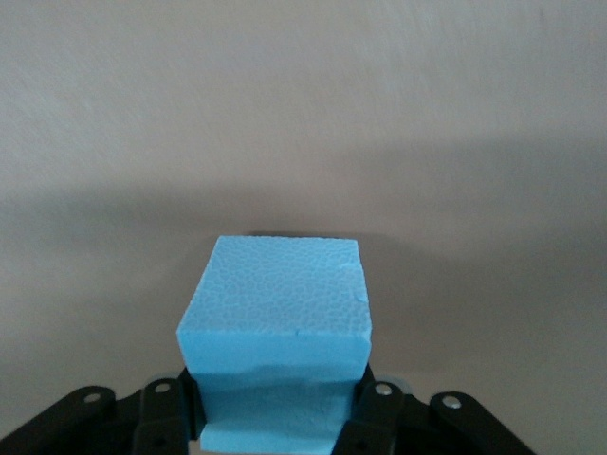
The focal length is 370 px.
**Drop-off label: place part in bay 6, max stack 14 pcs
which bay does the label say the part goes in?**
Bay 6

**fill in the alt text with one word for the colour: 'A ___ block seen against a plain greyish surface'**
Blue

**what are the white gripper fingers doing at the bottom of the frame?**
The fingers are black, not white

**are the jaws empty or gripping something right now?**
Gripping a block

**Can you tell how far the blue block near (275, 313) is from the camera? A rough figure will do.**
5 inches

